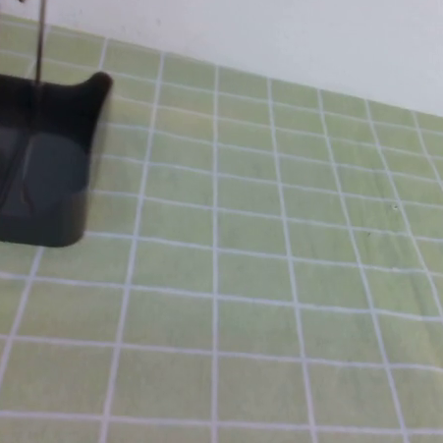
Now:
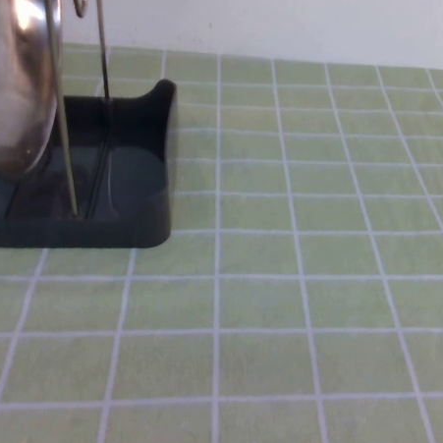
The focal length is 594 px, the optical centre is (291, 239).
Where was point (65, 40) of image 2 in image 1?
[3, 11]
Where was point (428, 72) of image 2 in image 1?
[367, 103]
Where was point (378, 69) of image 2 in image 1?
[320, 92]
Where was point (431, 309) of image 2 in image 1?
[337, 343]
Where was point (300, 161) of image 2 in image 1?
[229, 175]
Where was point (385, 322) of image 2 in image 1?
[291, 351]
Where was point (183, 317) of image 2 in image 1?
[85, 326]
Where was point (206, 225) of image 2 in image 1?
[124, 230]
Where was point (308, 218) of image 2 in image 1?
[230, 236]
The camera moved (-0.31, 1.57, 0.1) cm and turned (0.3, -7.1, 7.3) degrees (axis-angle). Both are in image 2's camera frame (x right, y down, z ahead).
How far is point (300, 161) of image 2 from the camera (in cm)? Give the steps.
Same point in image 1: (229, 175)
Lens distortion: small
Without the rotation = (229, 175) rotated by (-0.3, 7.1, -7.3) degrees = (295, 182)
Parallax in y = 182 − 161 = 21 px
Pixels from centre = 182 − 239 = -57 px
Depth = (focal length × move down − pixels from centre × move ahead) / parallax = (594 × 1.57 − (-57) × 0.1) / 21 = (932.58 − (-5.7)) / 21 = 938.28 / 21 = 44.7 cm
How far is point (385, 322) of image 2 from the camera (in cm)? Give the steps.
Same point in image 1: (291, 351)
Lens distortion: small
Without the rotation = (291, 351) rotated by (-0.3, 7.1, -7.3) degrees = (379, 350)
Parallax in y = 350 − 322 = 28 px
Pixels from centre = 350 − 239 = 111 px
Depth = (focal length × move down − pixels from centre × move ahead) / parallax = (594 × 1.57 − 111 × 0.1) / 28 = (932.58 − 11.1) / 28 = 921.48 / 28 = 32.9 cm
